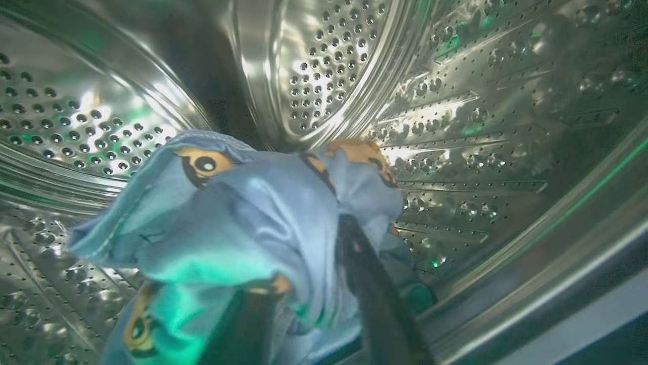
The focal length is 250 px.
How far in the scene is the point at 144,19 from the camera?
0.190 metres

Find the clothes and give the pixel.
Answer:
[238, 213]
